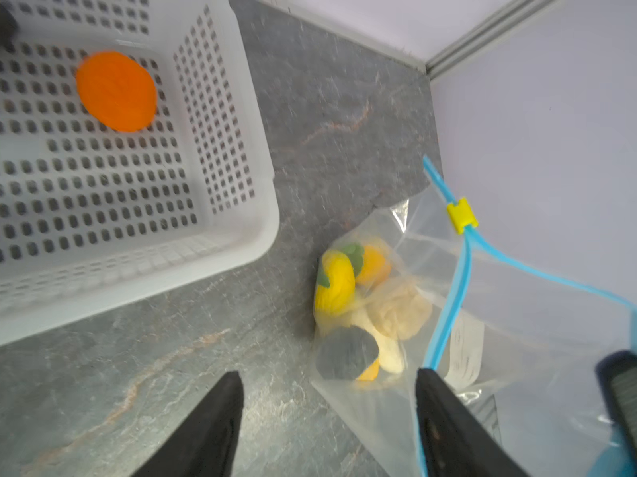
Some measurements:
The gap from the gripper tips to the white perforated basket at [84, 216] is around 267 millimeters.
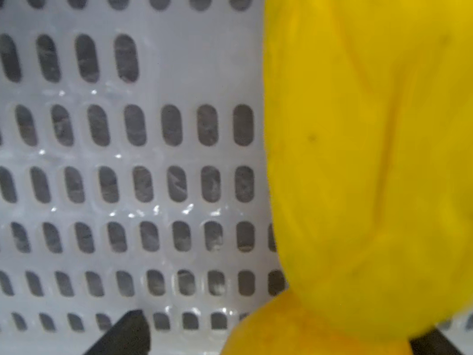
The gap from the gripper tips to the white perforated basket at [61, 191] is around 73 millimeters.
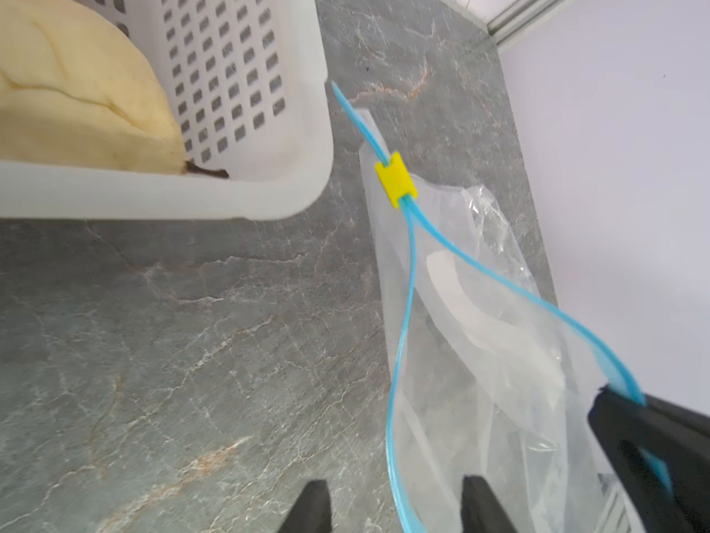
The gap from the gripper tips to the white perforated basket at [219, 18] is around 210 millimeters.
